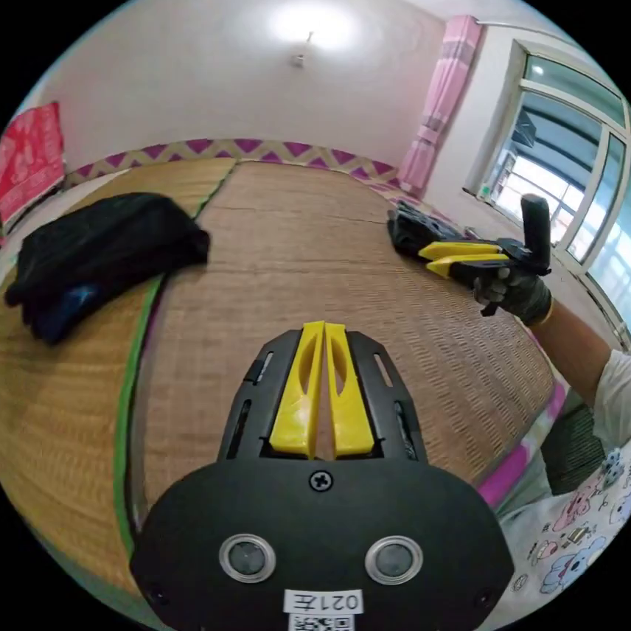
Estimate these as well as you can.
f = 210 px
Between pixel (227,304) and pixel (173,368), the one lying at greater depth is pixel (227,304).
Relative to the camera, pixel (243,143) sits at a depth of 136.2 cm.
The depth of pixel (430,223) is 56.4 cm.
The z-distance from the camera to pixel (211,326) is 28.9 cm.
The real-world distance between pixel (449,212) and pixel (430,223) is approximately 123.4 cm.
